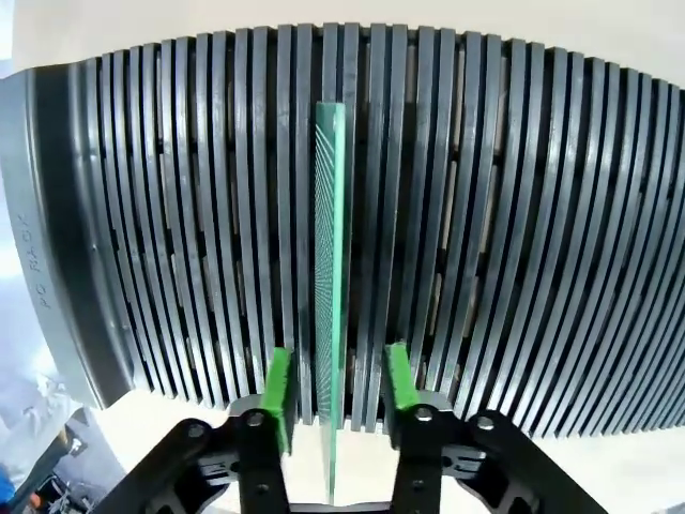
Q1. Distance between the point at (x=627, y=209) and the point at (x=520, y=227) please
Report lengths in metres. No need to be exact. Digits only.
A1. 0.05

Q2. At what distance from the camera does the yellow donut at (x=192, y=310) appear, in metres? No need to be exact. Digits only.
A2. not in frame

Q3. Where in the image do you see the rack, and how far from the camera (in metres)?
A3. (x=514, y=237), 0.13 m

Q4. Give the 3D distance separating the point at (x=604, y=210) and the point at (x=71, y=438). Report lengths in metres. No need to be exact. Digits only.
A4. 2.80

